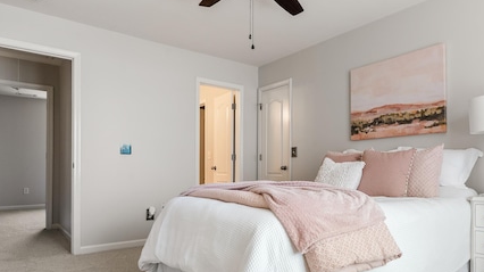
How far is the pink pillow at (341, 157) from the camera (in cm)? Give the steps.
Endpoints: (325, 157), (362, 157)
True span ~ 35.9 cm
Apparent span = 362 - 325 = 37 px
Focal length ~ 350 px
Depth = focal length * true span / apparent span = 350 * 35.9 / 37 = 339.6 cm
